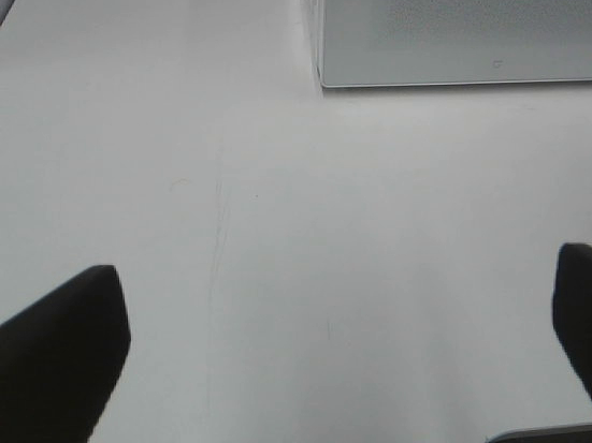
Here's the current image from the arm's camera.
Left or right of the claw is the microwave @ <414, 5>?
Right, that's it.
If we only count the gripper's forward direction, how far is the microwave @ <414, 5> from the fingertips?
Roughly 37.5 cm.
